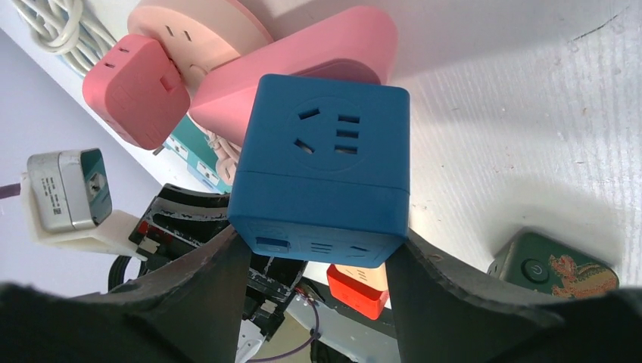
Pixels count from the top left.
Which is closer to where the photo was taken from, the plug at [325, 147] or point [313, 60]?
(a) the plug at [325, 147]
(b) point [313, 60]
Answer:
(a) the plug at [325, 147]
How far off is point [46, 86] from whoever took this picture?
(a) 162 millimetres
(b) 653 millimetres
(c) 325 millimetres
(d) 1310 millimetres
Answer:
(b) 653 millimetres
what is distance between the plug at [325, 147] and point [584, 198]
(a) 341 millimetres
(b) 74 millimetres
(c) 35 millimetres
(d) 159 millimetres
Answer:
(d) 159 millimetres
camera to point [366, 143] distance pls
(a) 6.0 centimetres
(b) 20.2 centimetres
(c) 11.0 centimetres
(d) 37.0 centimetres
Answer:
(c) 11.0 centimetres
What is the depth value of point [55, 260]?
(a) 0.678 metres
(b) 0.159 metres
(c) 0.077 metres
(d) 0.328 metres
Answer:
(a) 0.678 metres
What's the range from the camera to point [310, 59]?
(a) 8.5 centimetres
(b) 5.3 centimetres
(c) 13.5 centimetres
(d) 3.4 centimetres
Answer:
(c) 13.5 centimetres
